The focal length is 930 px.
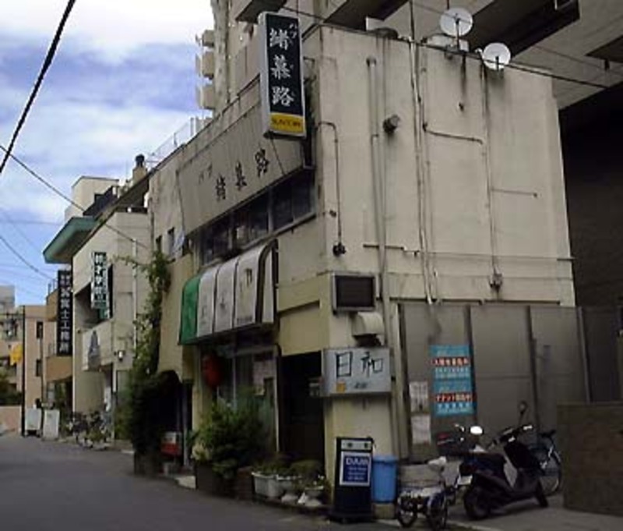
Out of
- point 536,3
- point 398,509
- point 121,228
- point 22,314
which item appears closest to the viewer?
point 398,509

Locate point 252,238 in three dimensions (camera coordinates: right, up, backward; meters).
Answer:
(-1.19, 0.54, -18.84)

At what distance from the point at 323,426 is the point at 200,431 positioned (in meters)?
3.01

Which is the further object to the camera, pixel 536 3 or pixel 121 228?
pixel 121 228

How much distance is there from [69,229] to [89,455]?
2018cm

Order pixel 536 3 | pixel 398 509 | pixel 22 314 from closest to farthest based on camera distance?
pixel 398 509
pixel 536 3
pixel 22 314

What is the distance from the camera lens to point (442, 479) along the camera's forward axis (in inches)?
532

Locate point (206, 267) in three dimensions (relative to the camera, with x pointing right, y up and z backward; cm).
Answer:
(-237, -4, -2112)

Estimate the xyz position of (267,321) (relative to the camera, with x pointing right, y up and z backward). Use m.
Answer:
(-0.80, -1.02, -16.98)

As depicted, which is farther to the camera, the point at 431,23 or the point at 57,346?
the point at 57,346

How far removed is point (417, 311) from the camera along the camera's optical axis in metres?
15.6

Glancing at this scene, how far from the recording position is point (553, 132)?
18.2 metres

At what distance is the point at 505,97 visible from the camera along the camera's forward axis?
1762cm

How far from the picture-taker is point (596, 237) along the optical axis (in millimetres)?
22938

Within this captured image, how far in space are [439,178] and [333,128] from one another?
90.8 inches

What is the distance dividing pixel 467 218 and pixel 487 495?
561 centimetres

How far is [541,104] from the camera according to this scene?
18.2 m

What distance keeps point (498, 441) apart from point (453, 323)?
2.30 m

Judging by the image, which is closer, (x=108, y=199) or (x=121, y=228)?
(x=121, y=228)

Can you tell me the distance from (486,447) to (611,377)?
150 inches

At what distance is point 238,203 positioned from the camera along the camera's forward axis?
18984 mm

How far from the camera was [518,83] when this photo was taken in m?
17.8

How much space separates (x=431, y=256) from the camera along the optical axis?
16.2 m
